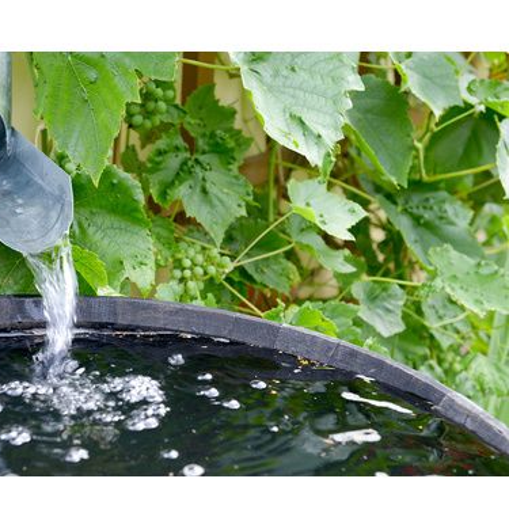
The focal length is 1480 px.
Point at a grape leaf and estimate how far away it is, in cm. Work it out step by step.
Position in the image: (91, 98)
Endpoints: (49, 132), (175, 53)
Apparent size = sqrt((175 - 49)**2 + (132 - 53)**2) = 149 px
True size ~ 13.6 cm
Distance from the camera = focal length * true size / apparent size = 1480 * 13.6 / 149 = 135.1 cm
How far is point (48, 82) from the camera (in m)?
1.38
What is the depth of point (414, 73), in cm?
166.3
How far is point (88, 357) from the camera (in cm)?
125.8
